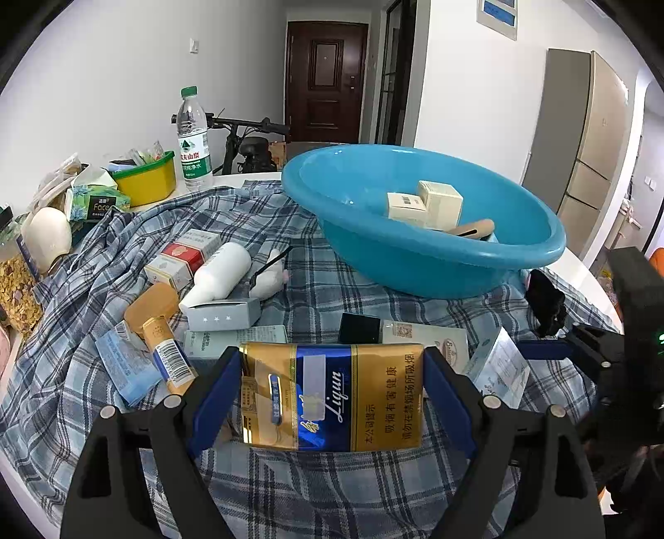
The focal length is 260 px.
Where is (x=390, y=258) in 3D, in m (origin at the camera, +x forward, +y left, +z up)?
(0.203, -0.048, 0.018)

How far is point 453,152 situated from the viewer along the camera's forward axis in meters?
1.38

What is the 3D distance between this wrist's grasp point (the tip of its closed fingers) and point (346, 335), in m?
0.05

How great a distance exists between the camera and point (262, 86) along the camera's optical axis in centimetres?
202.0

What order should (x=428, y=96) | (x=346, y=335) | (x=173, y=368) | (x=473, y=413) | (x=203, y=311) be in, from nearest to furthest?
(x=473, y=413), (x=173, y=368), (x=203, y=311), (x=346, y=335), (x=428, y=96)

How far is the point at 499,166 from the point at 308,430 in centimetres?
196.4

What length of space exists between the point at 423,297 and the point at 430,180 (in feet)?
0.83

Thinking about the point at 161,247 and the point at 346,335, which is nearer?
the point at 346,335

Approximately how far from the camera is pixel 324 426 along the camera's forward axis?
9.9 centimetres

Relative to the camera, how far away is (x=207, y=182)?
1.473 feet

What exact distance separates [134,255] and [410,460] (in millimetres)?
353

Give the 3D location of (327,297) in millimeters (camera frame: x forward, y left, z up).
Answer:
(244, 4, -17)

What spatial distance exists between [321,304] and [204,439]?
18.4cm

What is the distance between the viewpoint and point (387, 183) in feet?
1.31

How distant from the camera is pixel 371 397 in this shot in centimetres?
10.3

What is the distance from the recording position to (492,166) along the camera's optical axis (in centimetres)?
140.1

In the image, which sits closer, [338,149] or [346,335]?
[346,335]

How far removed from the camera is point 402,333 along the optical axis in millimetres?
187

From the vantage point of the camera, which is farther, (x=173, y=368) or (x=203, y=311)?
(x=203, y=311)

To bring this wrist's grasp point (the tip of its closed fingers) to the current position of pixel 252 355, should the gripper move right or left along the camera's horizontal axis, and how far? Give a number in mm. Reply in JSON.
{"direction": "left", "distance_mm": 35}

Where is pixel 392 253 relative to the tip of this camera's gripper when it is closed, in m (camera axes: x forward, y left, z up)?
(0.067, -0.048, 0.056)

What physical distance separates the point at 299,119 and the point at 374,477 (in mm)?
4294

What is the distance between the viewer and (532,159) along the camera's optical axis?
1.26 m

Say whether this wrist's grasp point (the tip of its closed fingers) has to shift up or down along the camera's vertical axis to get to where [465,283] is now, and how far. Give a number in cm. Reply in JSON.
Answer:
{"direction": "up", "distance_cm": 3.2}

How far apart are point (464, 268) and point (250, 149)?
1.26 m

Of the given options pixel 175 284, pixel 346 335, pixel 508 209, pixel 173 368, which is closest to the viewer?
pixel 173 368

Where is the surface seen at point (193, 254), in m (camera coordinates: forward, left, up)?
(0.251, 0.152, 0.028)
